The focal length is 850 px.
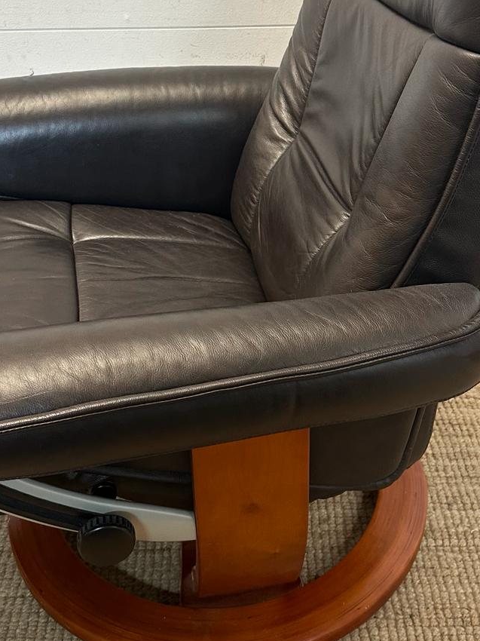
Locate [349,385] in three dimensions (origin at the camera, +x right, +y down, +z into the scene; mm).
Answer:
(100, 59, 784)

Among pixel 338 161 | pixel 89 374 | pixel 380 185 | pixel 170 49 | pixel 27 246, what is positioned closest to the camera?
pixel 89 374

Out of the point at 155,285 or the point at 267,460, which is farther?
the point at 155,285

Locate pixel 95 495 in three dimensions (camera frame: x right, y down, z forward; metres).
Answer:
(-0.16, 0.19, 0.93)

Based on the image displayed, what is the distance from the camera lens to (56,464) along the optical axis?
0.75 meters

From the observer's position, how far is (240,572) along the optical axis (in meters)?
1.05

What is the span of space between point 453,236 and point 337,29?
40cm

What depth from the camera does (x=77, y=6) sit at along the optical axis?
1.50 metres

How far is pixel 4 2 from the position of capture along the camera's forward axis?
1494mm

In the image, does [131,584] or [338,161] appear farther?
[131,584]

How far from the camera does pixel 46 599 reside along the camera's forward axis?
3.78 feet

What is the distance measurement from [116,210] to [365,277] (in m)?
0.58

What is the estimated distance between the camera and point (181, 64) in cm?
158

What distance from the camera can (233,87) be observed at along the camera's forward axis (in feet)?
4.37

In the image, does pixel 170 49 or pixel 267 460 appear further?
pixel 170 49

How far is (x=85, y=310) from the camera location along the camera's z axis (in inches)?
43.6

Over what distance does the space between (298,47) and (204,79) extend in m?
0.19

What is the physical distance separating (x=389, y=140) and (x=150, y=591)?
73 centimetres

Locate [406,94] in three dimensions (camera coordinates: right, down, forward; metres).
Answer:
(0.17, -0.23, 0.85)

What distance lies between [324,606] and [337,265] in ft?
1.59

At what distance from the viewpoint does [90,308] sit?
1112 mm

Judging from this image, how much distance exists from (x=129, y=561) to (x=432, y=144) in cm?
78

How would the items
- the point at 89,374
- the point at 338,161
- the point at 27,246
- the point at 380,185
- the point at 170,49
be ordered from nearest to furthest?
the point at 89,374
the point at 380,185
the point at 338,161
the point at 27,246
the point at 170,49
